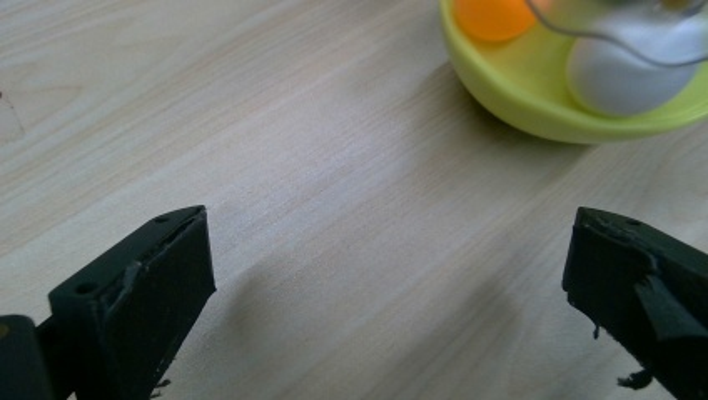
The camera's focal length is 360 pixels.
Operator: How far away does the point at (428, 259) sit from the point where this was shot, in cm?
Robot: Close to 11.5 cm.
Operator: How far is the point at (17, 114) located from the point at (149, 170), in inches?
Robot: Approximately 2.2 in.
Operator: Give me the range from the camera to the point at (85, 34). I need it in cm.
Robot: Around 14.6 cm.
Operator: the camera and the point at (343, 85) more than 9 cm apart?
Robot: Yes.
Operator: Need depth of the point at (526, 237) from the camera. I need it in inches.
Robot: It's roughly 4.7 in from the lens.
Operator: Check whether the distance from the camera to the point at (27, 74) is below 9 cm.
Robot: No.
